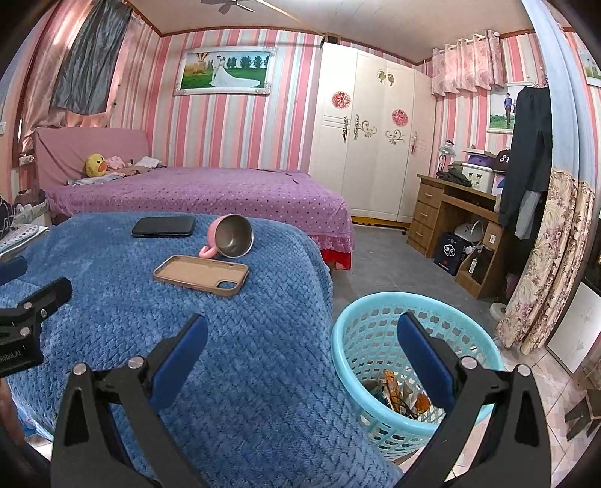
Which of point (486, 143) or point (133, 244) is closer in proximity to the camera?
point (133, 244)

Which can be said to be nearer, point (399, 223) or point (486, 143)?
point (486, 143)

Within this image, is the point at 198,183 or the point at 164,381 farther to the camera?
the point at 198,183

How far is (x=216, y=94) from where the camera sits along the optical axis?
8.027 feet

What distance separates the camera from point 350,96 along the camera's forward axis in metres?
2.165

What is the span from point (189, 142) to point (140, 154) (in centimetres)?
71.3

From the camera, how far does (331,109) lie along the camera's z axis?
7.225 ft

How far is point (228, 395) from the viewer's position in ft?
0.554

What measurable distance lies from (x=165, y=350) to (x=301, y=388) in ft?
0.505

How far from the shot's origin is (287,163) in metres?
2.965

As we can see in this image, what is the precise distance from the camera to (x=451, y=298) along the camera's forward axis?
1.308 m

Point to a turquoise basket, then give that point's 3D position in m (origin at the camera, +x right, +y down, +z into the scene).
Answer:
(361, 338), at (0.097, 0.149, 0.347)

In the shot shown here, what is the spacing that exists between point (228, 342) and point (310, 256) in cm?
33.7

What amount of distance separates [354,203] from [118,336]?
267.1 cm

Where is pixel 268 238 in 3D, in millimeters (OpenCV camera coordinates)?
(-69, -17, 491)

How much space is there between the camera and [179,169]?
2.206 m

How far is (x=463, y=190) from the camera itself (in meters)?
1.589

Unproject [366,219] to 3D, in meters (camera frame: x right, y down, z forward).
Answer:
(0.795, -0.326, 2.725)
